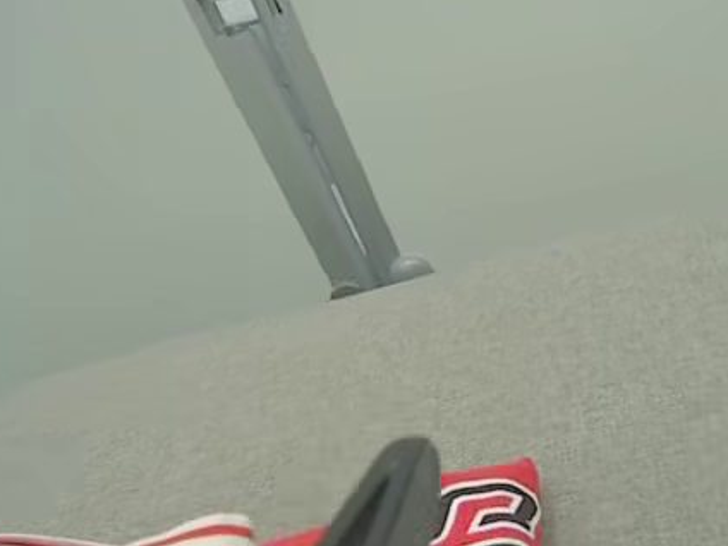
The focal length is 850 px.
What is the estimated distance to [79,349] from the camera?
3.043 ft

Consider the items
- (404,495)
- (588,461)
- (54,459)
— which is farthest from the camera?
(54,459)

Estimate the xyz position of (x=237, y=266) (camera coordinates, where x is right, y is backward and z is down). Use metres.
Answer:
(-0.114, -0.857, -0.003)

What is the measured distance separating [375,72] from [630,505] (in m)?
0.556

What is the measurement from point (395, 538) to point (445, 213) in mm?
724

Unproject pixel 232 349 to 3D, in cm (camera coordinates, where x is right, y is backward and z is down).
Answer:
(-6.8, -48.6, 4.2)

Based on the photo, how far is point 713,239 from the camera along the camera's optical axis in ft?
1.316

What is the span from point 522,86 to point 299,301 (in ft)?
0.972

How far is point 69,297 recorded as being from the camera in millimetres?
902

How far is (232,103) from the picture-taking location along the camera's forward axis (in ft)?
2.559

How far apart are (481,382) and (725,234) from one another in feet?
0.499

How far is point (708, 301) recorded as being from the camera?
0.348 metres

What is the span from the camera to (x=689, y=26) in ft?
2.249

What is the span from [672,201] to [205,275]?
44.4 centimetres

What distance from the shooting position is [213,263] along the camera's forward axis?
2.820ft

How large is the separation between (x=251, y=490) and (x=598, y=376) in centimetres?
14.4

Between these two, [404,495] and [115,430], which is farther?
[115,430]

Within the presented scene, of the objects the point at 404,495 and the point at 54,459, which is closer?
the point at 404,495

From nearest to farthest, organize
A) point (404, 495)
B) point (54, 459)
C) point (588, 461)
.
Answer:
1. point (404, 495)
2. point (588, 461)
3. point (54, 459)

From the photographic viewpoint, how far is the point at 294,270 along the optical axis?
0.850 m

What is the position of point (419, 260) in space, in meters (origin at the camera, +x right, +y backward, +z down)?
(0.054, -0.833, -0.012)

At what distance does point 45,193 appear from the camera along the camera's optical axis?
852mm
